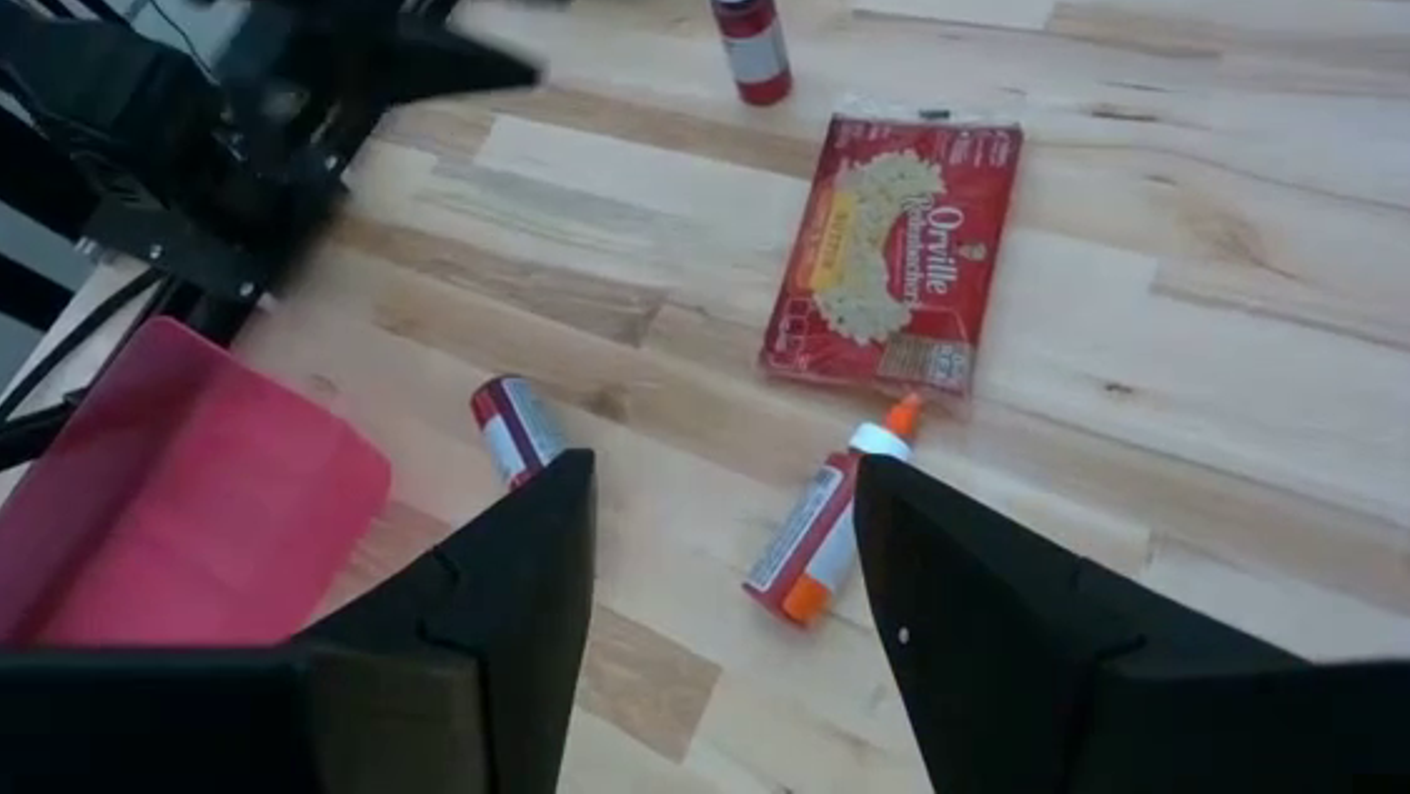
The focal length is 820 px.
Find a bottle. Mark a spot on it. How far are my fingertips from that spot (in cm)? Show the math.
Where the fingertips would meet: pixel (731, 485), depth ≈ 10.9 cm
Bottle: pixel (805, 567), depth ≈ 35.1 cm
Ahead = object depth − fingertip depth = 35.1 − 10.9 = 24.2 cm
Right of the fingertips ≈ 5.5 cm
Down from the fingertips ≈ 7.7 cm
Total distance = √(ahead² + right² + down²) = √(24.2² + 5.5² + 7.7²) = 26.0 cm
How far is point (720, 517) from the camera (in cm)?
40.7
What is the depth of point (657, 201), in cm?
50.5
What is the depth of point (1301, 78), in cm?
41.1
